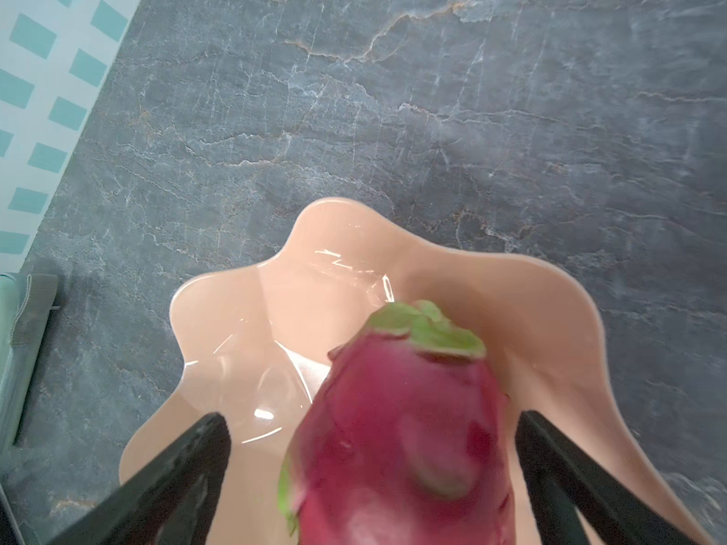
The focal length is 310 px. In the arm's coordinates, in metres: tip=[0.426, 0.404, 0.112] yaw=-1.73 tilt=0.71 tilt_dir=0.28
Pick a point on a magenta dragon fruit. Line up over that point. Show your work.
Magenta dragon fruit: pixel (393, 473)
Spot straight below the gripper: (370, 434)
Error right in the image ≈ 0.008 m
Error up in the image ≈ -0.009 m
Image right, in the arm's axes = (cos(yaw), sin(yaw)) = (cos(-1.73), sin(-1.73)) = (-0.159, -0.987)
Image up, in the arm's axes = (-sin(yaw), cos(yaw)) = (0.987, -0.159)
Move = error right × image right + error up × image up = 0.008 × (-0.159, -0.987) + (-0.009) × (0.987, -0.159) = (-0.010, -0.006) m
Target = tip + move = (0.426, 0.404) + (-0.010, -0.006) = (0.416, 0.398) m
Length of the move = √((-0.010)² + (-0.006)²) = 0.012 m
Lined up already (within 0.02 m)? 0.012 < 0.02, so yes
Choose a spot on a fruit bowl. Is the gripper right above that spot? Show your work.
Fruit bowl: pixel (260, 319)
Spot straight below the gripper: (370, 434)
Error right in the image ≈ -0.097 m
Error up in the image ≈ 0.033 m
Image right, in the arm's axes = (cos(yaw), sin(yaw)) = (cos(-1.73), sin(-1.73)) = (-0.159, -0.987)
Image up, in the arm's axes = (-sin(yaw), cos(yaw)) = (0.987, -0.159)
Move = error right × image right + error up × image up = -0.097 × (-0.159, -0.987) + 0.033 × (0.987, -0.159) = (0.048, 0.090) m
Target = tip + move = (0.426, 0.404) + (0.048, 0.090) = (0.474, 0.494) m
Length of the move = √(0.048² + 0.090²) = 0.102 m
Lined up (within 0.02 m)? 0.102 ≥ 0.02, so no
